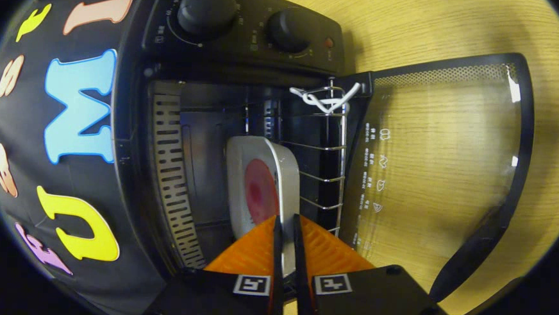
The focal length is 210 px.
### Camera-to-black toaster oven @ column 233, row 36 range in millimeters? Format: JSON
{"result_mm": 108}

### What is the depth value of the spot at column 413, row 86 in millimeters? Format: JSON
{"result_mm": 127}

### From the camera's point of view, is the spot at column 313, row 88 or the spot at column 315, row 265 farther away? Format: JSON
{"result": "spot at column 313, row 88"}

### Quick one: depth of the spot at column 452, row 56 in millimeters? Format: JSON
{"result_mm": 94}

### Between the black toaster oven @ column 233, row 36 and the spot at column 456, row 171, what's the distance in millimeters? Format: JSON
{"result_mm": 185}

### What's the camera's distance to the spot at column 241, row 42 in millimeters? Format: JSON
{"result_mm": 113}

